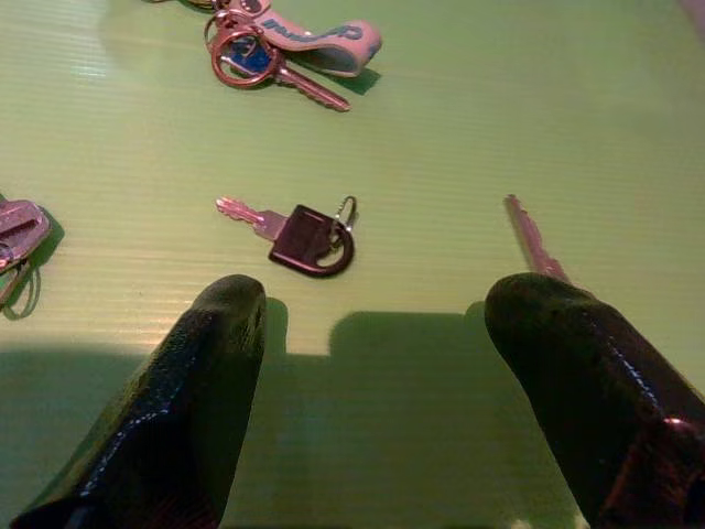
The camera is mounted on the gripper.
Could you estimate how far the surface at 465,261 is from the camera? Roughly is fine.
6 inches

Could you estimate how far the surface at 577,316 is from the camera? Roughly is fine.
3 inches

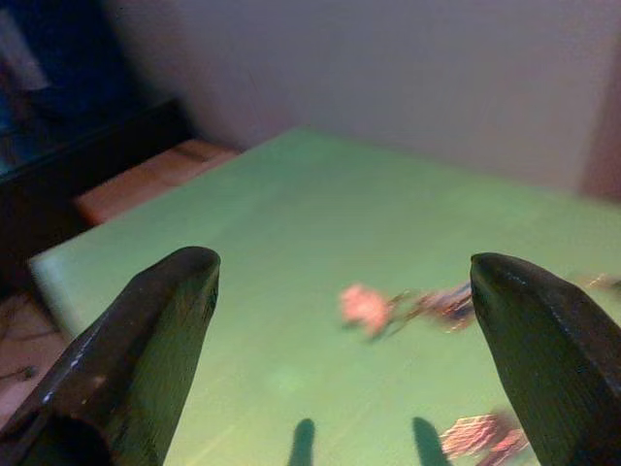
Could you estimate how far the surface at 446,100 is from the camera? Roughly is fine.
19 inches

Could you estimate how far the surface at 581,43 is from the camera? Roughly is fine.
14 inches

